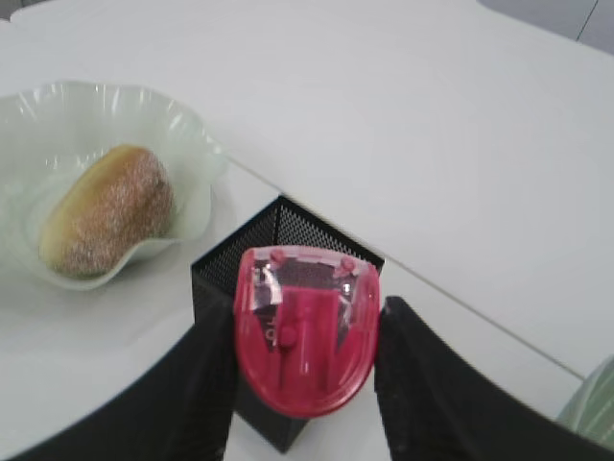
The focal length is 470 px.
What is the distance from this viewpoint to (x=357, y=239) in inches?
15.92

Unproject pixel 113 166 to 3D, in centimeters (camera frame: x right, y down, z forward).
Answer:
(-14.1, -3.3, 34.2)

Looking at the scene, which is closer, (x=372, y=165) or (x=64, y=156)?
(x=64, y=156)

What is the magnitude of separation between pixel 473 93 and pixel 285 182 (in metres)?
0.30

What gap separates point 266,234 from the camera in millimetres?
282

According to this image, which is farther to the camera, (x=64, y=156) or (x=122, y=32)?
(x=122, y=32)

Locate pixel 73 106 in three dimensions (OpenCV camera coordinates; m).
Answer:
(-0.208, -0.094, 0.419)

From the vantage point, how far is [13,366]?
11.71 inches

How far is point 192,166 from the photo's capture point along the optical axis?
40.4 cm

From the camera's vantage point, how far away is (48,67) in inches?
21.57

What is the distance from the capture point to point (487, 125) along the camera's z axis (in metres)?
0.55

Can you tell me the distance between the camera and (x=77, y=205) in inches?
12.52

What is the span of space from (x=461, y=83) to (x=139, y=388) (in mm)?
613

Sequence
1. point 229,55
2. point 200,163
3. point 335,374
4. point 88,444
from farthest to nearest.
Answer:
point 229,55 → point 200,163 → point 335,374 → point 88,444

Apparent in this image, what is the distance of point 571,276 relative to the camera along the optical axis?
395 millimetres

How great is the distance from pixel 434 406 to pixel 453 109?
53.9 centimetres

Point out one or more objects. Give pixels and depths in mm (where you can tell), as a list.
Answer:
- oval golden-brown bread roll [108,208]: 320 mm
- pink translucent plastic pencil sharpener [304,336]: 111 mm
- pale green wavy-rimmed glass plate [187,130]

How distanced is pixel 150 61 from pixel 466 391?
0.59 metres
